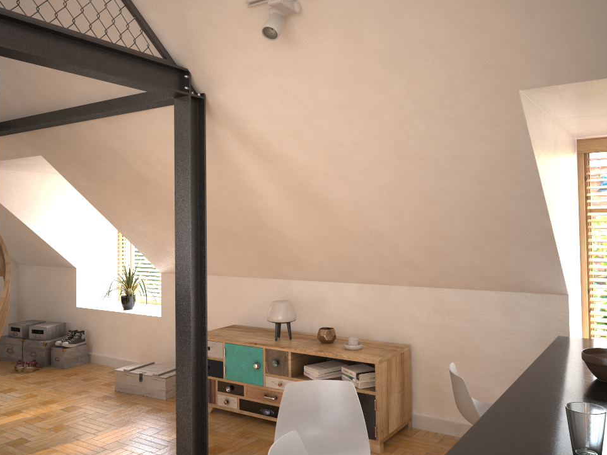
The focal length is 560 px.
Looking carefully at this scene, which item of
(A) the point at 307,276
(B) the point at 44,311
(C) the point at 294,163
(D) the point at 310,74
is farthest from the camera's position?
(B) the point at 44,311

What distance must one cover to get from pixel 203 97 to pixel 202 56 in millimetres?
296

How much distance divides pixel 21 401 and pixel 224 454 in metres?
2.33

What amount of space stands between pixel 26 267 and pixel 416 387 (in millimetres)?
5381

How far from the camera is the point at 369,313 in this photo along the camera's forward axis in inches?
179

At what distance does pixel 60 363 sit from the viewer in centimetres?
624

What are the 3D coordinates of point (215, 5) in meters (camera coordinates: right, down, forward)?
(-0.45, -1.14, 2.82)

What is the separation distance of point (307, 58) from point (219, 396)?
2.97 meters

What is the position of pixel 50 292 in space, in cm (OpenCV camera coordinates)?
(-316, 80, 697)

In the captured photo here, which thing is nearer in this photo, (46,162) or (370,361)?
(370,361)

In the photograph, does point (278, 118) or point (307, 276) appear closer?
point (278, 118)

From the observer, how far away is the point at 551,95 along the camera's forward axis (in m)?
2.74

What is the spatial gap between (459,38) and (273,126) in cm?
129

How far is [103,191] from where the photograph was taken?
4.88 meters

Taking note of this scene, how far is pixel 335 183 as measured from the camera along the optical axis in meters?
3.66

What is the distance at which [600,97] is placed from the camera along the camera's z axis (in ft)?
9.17

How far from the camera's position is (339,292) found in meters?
4.71

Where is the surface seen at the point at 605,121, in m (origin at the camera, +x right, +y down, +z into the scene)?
(1.90, -0.66, 3.51)

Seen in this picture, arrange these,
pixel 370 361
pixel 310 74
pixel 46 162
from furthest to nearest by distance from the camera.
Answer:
pixel 46 162 > pixel 370 361 > pixel 310 74

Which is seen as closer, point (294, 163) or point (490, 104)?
point (490, 104)

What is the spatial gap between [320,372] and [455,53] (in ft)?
8.38

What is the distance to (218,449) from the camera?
3973 mm

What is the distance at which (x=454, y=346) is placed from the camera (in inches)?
165
